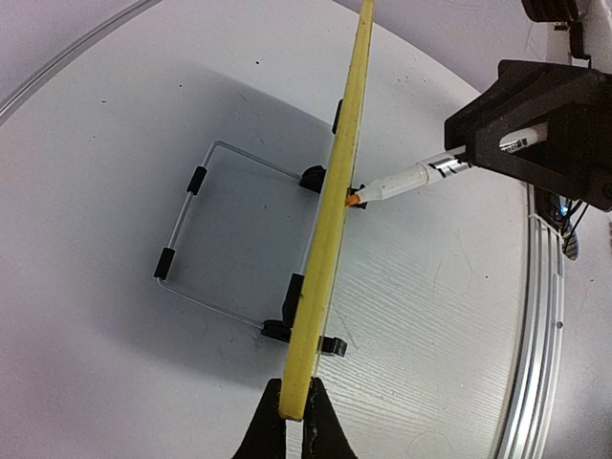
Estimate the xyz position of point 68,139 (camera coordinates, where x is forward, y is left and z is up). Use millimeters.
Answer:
(290, 254, 94)

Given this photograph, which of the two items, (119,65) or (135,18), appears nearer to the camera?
(119,65)

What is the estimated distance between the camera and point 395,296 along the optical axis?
12.56 inches

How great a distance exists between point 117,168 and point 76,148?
6.0 cm

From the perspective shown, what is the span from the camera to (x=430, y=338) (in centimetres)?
31.1

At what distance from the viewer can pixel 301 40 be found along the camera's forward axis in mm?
460

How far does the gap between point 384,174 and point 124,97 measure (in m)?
0.330

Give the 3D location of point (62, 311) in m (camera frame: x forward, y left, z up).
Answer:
(0.226, 0.205, -0.076)

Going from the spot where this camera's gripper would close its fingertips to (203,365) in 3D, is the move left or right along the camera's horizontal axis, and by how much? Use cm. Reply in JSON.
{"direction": "left", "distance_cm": 7.9}

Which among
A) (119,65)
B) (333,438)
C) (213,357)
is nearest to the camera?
(333,438)

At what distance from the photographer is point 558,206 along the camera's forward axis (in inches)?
18.80

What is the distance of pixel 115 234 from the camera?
26.8 centimetres

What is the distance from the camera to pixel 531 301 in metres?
0.370

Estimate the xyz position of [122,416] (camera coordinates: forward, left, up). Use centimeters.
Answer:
(20.7, 14.3, -15.7)

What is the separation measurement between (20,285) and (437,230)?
0.455 metres

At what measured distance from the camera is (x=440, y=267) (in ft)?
1.152

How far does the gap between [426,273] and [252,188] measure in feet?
0.694

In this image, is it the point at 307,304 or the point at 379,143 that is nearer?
the point at 307,304

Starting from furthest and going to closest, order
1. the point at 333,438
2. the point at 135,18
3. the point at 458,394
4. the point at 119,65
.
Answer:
the point at 135,18 → the point at 119,65 → the point at 458,394 → the point at 333,438

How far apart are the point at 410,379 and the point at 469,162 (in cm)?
25.1

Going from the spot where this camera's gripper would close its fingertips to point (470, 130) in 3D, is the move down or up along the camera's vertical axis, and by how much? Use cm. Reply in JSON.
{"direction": "up", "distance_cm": 8.9}

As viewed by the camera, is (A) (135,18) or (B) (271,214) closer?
(B) (271,214)

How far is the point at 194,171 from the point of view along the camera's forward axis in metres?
0.316

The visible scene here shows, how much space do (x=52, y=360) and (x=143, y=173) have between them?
199mm

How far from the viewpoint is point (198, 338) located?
0.254 meters

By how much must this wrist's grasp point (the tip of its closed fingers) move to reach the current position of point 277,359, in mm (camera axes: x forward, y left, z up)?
(172, 18, -65)

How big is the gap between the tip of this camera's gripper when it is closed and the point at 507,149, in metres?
0.134
